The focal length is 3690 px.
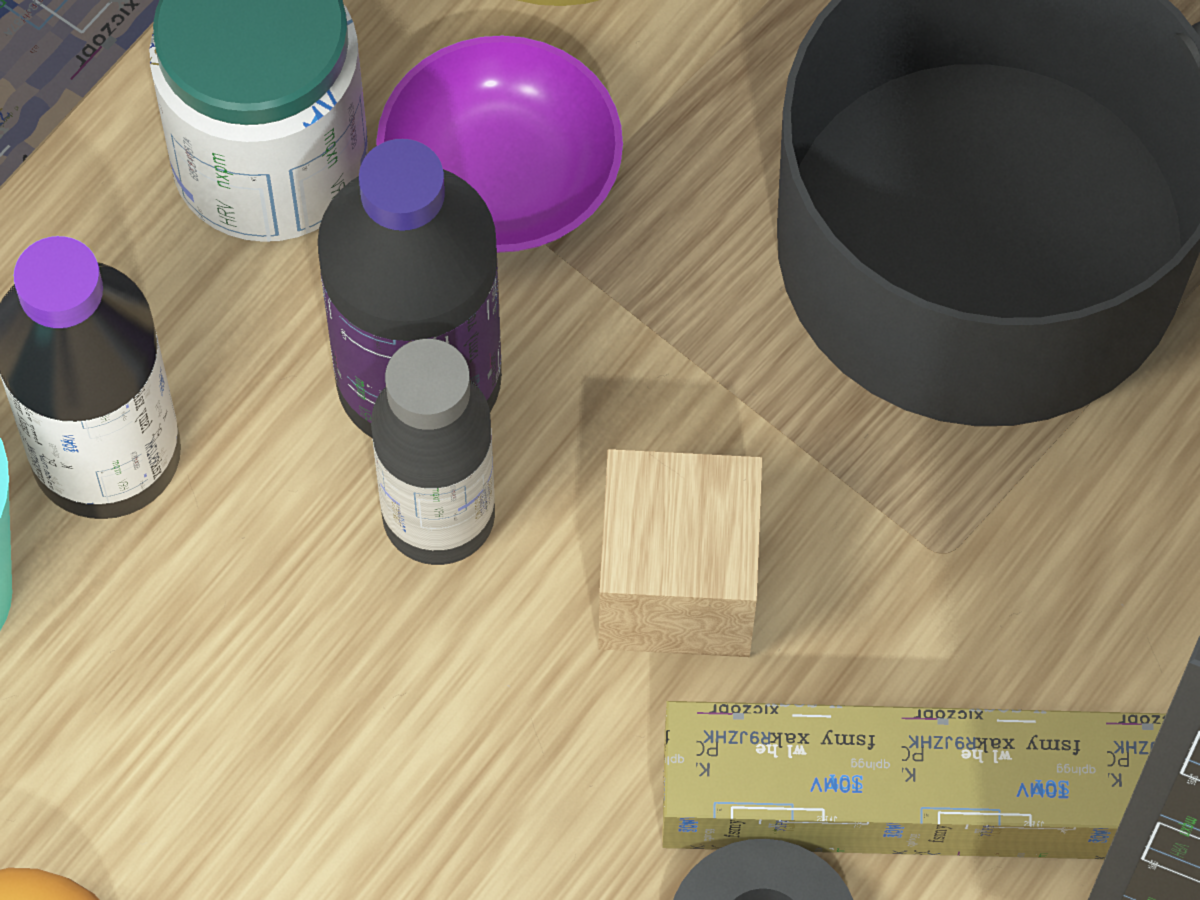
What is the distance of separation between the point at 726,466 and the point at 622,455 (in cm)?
3.9

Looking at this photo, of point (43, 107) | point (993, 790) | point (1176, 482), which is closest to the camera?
point (993, 790)

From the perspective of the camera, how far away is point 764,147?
1.50 meters

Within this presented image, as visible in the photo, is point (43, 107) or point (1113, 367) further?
point (43, 107)

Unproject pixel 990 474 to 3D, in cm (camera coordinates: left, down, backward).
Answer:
(-15.2, 1.0, -144.1)

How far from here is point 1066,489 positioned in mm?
1439

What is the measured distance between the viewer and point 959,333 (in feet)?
4.51

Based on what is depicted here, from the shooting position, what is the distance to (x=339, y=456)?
1.44m

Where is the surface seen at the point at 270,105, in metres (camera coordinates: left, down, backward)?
(0.124, -0.129, -1.385)

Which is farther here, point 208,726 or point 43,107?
point 43,107

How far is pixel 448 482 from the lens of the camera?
135.4 centimetres

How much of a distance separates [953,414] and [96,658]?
0.34 m

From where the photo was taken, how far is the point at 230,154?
4.629 ft

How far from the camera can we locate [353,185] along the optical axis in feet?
4.43

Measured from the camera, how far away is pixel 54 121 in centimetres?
240.8

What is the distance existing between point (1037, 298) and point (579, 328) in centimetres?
18.3

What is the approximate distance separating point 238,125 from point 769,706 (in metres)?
0.30

